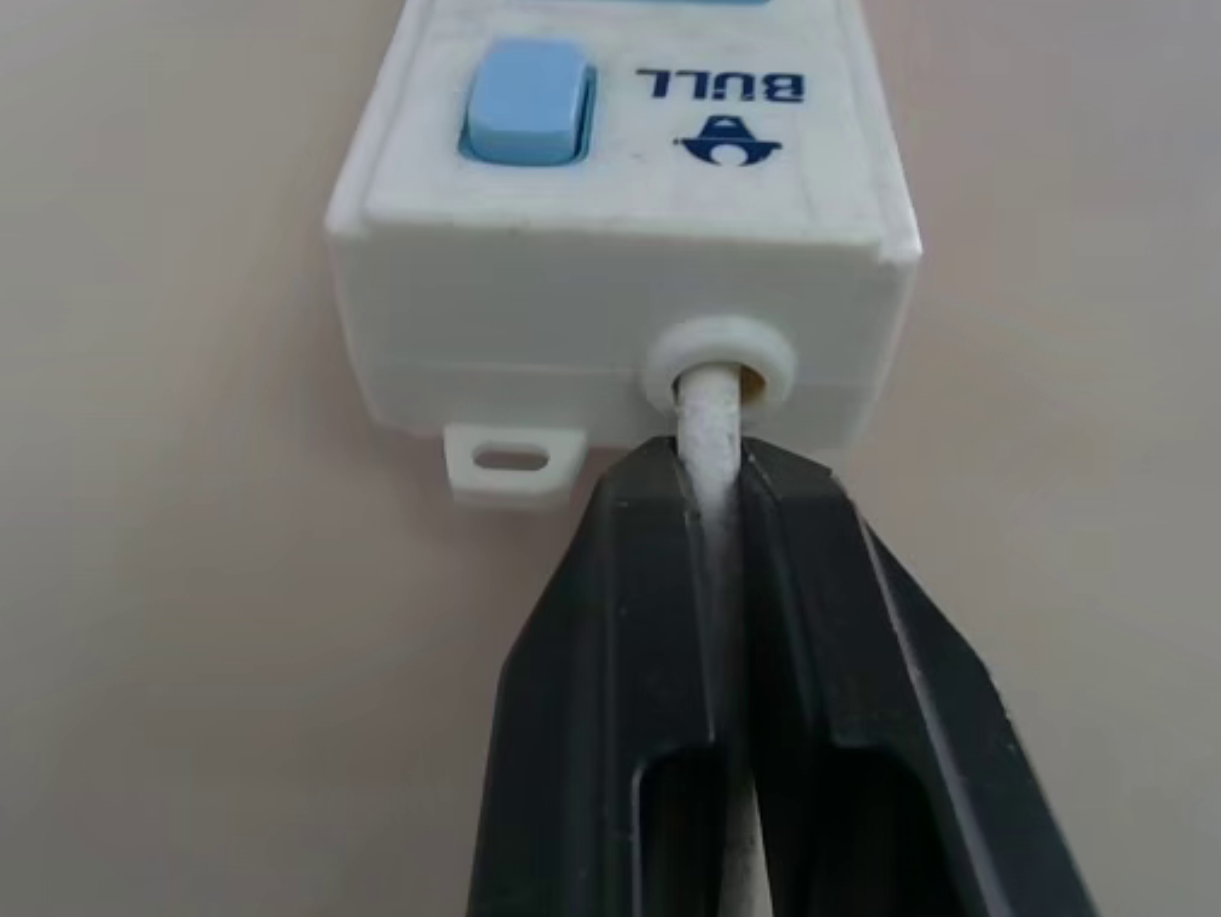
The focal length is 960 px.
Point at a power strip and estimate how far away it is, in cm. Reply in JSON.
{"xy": [621, 177], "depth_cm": 9.7}
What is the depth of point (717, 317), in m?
0.099
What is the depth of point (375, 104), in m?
0.108
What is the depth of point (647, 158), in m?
0.100
